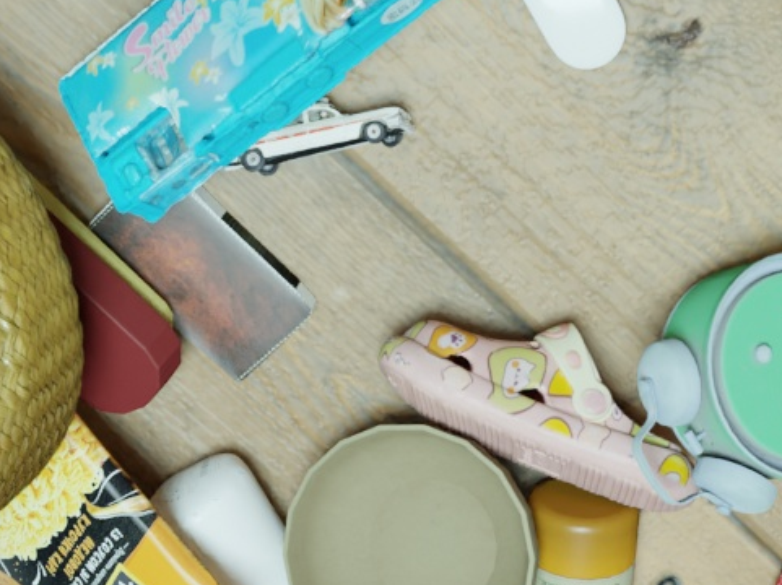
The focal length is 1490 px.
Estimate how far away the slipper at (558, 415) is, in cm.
85.5
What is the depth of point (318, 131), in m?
0.793
